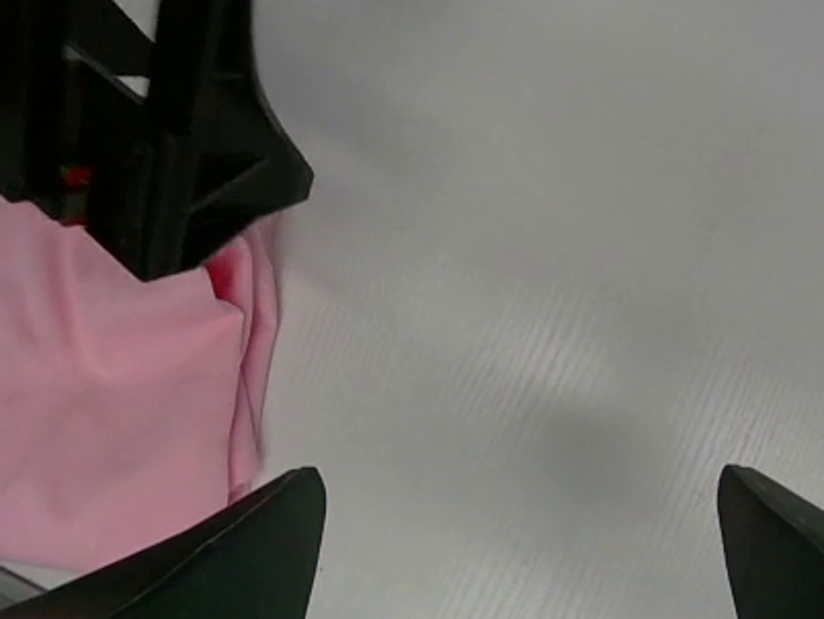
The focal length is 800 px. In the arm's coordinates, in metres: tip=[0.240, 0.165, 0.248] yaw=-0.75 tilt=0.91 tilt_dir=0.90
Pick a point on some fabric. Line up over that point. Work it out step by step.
Fabric: pixel (64, 408)
Where the gripper would land: (575, 436)
Error right in the picture ≈ -0.259 m
Error up in the picture ≈ 0.014 m
Picture right, in the arm's axes = (cos(yaw), sin(yaw)) = (cos(-0.75), sin(-0.75)) = (0.732, -0.682)
Picture up, in the arm's axes = (-sin(yaw), cos(yaw)) = (0.682, 0.732)
Move = error right · picture right + error up · picture up = -0.259 · (0.732, -0.682) + 0.014 · (0.682, 0.732) = (-0.180, 0.187) m
Goal = tip + move = (0.240, 0.165) + (-0.180, 0.187) = (0.060, 0.352) m
Distance to move = √((-0.180)² + 0.187²) = 0.260 m
Lined up to begin with (within 0.02 m)? 0.260 ≥ 0.02, so no
